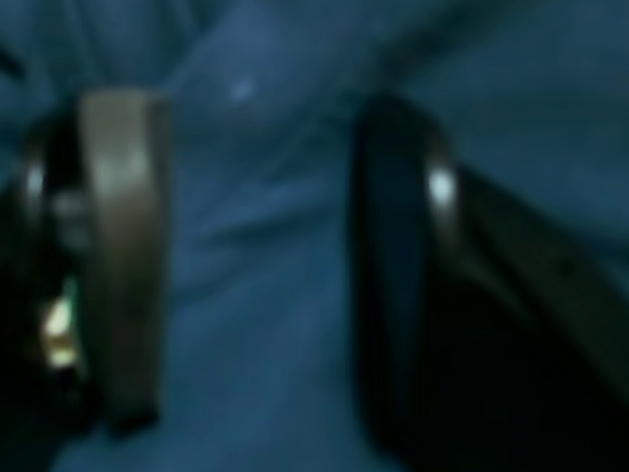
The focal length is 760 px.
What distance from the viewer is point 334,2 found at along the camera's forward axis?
115 millimetres

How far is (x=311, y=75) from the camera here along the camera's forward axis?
114 mm

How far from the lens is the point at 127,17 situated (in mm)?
120

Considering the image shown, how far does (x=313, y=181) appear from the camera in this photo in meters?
0.116

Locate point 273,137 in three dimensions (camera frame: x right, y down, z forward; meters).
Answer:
(-0.006, -0.015, 0.114)

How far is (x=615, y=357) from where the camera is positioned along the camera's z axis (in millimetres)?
70

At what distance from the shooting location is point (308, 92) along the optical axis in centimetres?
11.4

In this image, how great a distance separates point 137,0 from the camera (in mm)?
120

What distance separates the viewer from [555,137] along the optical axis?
4.68 inches

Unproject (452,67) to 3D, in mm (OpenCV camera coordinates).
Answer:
(21, -26, 121)

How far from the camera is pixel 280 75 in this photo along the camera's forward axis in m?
0.113

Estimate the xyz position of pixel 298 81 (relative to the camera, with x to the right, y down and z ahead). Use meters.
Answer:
(-0.003, -0.023, 0.114)
